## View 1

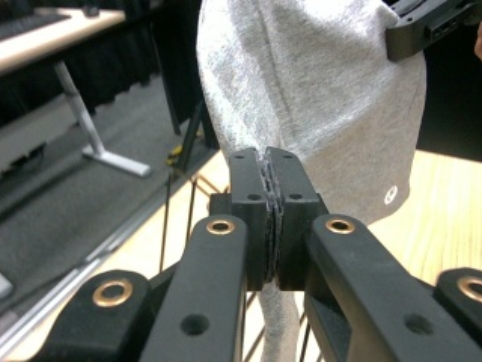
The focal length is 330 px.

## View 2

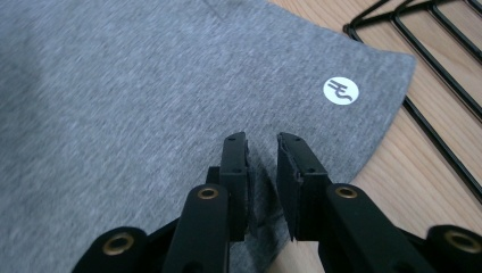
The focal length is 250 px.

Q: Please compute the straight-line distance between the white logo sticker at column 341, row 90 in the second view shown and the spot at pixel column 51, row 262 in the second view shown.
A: That's roughly 14.8 cm.
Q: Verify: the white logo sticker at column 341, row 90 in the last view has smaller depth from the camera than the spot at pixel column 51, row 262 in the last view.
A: no
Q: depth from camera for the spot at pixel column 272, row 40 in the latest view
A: The spot at pixel column 272, row 40 in the latest view sits about 14.8 cm away.
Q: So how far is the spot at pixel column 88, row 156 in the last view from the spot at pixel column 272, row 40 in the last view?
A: It's about 11.5 cm.
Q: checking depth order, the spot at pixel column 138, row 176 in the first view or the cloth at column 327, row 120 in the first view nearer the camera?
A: The nearer one is the cloth at column 327, row 120 in the first view.
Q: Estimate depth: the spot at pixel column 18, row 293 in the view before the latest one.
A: Estimated at 119.9 cm.
